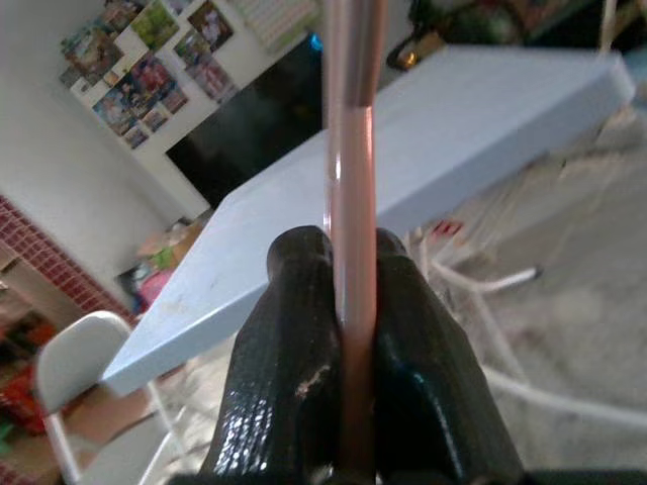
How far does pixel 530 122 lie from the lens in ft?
1.409

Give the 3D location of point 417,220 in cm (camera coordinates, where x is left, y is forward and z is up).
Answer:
(-10.6, 46.9, 2.1)

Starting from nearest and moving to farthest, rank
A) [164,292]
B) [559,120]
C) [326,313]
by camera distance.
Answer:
[326,313]
[559,120]
[164,292]

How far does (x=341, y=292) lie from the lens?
0.064 meters

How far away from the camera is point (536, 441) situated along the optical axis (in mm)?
891

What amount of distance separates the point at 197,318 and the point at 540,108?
0.483m

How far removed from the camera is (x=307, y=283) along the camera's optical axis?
0.066 meters

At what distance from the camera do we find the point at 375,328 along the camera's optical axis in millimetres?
64

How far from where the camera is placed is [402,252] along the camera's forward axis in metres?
0.081

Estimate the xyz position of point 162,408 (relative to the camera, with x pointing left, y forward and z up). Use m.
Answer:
(0.415, 1.056, -0.435)

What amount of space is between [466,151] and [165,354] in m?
0.481

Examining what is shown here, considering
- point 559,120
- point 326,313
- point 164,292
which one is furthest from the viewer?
point 164,292

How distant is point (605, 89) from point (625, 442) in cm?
73.1

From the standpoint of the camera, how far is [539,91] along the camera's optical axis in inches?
18.33

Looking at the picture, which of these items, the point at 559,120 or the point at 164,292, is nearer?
the point at 559,120

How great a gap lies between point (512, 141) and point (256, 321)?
44.3cm

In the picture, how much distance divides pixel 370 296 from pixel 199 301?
0.577 meters

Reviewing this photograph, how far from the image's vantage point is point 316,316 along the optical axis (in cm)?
6.1

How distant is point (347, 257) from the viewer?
65 millimetres

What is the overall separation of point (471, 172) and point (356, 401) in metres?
0.421

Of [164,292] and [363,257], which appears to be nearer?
[363,257]

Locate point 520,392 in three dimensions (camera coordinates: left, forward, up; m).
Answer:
(-0.477, 0.996, -0.372)
